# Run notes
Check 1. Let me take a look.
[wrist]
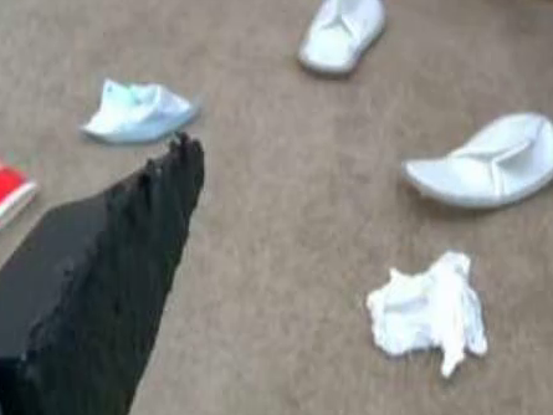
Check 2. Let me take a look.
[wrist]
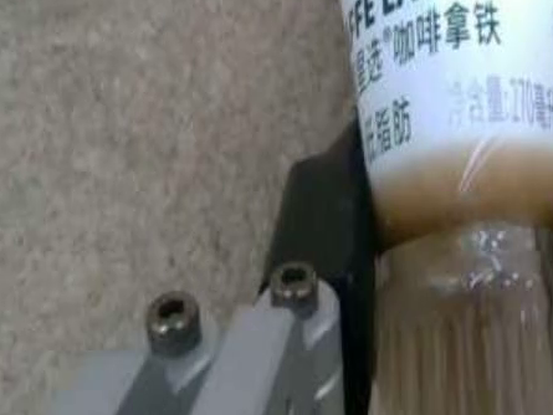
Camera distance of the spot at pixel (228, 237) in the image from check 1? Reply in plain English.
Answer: The spot at pixel (228, 237) in the image from check 1 sits about 640 millimetres away.
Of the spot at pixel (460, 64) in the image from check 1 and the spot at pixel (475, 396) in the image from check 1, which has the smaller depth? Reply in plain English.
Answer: The spot at pixel (475, 396) in the image from check 1.
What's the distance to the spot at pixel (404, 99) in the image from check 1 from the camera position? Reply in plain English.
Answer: Looks like 861 millimetres.
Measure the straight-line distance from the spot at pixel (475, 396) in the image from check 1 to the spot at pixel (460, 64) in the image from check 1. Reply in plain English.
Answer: 548 millimetres or so.
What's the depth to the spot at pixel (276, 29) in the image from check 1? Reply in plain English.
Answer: About 991 millimetres from the camera.
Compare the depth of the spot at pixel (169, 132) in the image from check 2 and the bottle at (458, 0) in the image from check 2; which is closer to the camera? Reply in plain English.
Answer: The bottle at (458, 0) in the image from check 2 is nearer.
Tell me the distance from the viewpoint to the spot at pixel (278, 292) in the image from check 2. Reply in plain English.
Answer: I'd estimate 89 millimetres.
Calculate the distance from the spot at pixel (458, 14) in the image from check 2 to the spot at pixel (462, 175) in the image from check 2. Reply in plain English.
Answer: About 21 millimetres, straight-line.
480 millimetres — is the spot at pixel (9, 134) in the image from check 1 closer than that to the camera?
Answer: No.
